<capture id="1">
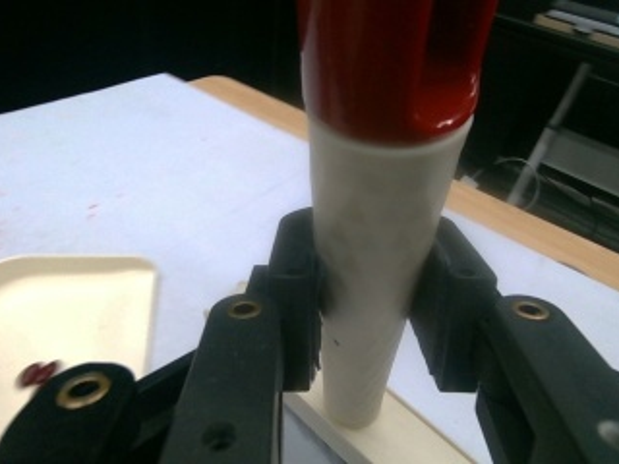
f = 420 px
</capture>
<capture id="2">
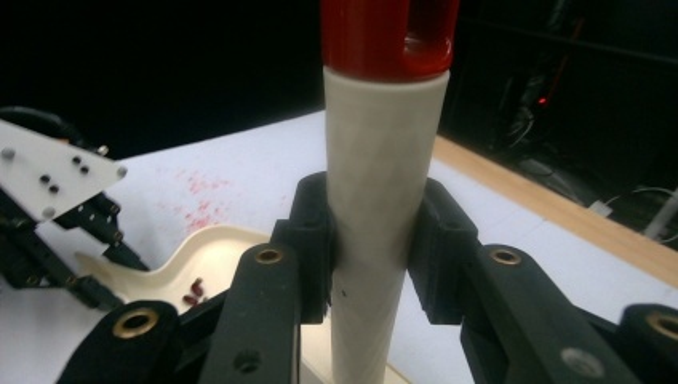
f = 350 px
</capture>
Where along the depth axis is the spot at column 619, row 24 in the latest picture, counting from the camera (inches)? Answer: 57 in
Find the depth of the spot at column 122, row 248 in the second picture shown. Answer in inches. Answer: 11 in
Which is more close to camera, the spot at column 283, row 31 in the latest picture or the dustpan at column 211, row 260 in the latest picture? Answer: The dustpan at column 211, row 260 in the latest picture
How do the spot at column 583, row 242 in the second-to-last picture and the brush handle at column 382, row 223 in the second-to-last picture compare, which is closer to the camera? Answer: The brush handle at column 382, row 223 in the second-to-last picture
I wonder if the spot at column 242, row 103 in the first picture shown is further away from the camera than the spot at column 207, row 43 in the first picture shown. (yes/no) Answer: No
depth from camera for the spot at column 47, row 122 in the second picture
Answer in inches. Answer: 9 in
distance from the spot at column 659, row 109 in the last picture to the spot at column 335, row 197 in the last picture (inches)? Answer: 68 in
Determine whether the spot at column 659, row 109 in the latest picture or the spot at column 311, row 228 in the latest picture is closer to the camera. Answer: The spot at column 311, row 228 in the latest picture
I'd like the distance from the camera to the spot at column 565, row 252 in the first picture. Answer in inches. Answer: 16 in
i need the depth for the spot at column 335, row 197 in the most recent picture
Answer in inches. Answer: 3 in
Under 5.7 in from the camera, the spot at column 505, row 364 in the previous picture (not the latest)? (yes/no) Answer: Yes
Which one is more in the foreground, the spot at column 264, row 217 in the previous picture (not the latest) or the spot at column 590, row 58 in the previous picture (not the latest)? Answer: The spot at column 264, row 217 in the previous picture (not the latest)
